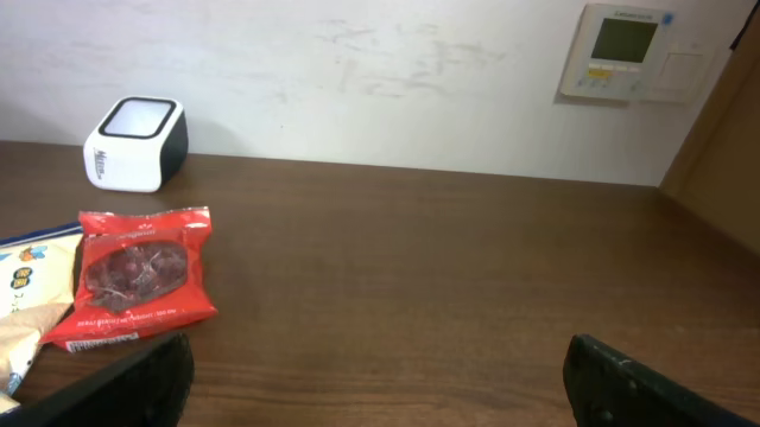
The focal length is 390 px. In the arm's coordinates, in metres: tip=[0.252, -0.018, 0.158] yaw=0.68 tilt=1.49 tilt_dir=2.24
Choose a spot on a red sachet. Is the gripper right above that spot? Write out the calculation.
Red sachet: at (140, 298)
Going straight down, the gripper lands: below the picture
Error right in the picture ~ -0.169 m
Error up in the picture ~ 0.155 m
Picture right, in the arm's axes = (cos(yaw), sin(yaw)) = (cos(0.68), sin(0.68)) = (0.778, 0.629)
Picture up, in the arm's axes = (-sin(yaw), cos(yaw)) = (-0.629, 0.778)
Move = error right * picture right + error up * picture up = -0.169 * (0.778, 0.629) + 0.155 * (-0.629, 0.778) = (-0.229, 0.014) m
Target = tip + move = (0.252, -0.018) + (-0.229, 0.014) = (0.023, -0.004) m
Length of the move = sqrt((-0.229)**2 + 0.014**2) = 0.229 m
Lined up (within 0.02 m)? 0.229 >= 0.02, so no
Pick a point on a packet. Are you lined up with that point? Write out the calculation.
Packet: at (38, 253)
Going straight down, the gripper lands: below the picture
Error right in the picture ~ -0.264 m
Error up in the picture ~ 0.185 m
Picture right, in the arm's axes = (cos(yaw), sin(yaw)) = (cos(0.68), sin(0.68)) = (0.778, 0.629)
Picture up, in the arm's axes = (-sin(yaw), cos(yaw)) = (-0.629, 0.778)
Move = error right * picture right + error up * picture up = -0.264 * (0.778, 0.629) + 0.185 * (-0.629, 0.778) = (-0.322, -0.022) m
Target = tip + move = (0.252, -0.018) + (-0.322, -0.022) = (-0.070, -0.040) m
Length of the move = sqrt((-0.322)**2 + (-0.022)**2) = 0.323 m
Lined up (within 0.02 m)? 0.323 >= 0.02, so no
